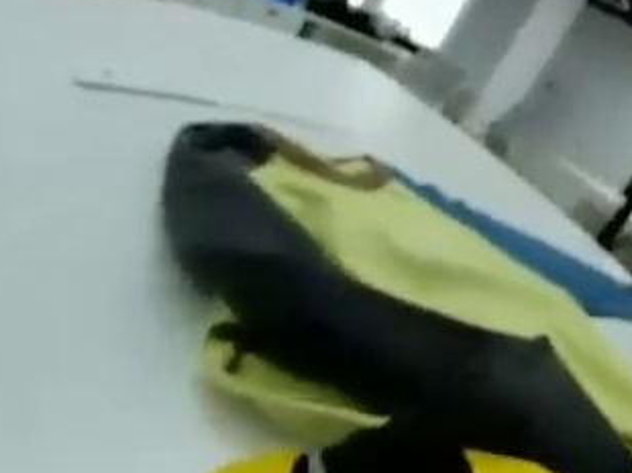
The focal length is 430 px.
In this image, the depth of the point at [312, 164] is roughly 12.1 inches.
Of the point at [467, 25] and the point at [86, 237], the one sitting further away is the point at [467, 25].
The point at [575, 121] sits 151.8 inches from the camera.
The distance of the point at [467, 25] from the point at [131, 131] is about 174.6 inches.
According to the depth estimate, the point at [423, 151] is 21.2 inches from the camera.
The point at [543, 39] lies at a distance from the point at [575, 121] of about 37.6 inches.
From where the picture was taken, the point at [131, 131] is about 10.3 inches away.
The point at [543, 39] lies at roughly 138.8 inches from the camera.
